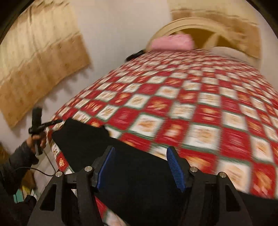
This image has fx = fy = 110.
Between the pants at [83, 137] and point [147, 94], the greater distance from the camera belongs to point [147, 94].
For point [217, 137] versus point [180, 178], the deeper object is point [217, 137].
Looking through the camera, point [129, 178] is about 196 mm away.
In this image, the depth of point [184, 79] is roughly 487 mm.
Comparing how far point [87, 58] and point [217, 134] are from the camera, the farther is point [87, 58].
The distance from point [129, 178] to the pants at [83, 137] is 213 mm.
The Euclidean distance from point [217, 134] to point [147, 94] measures 312 mm.
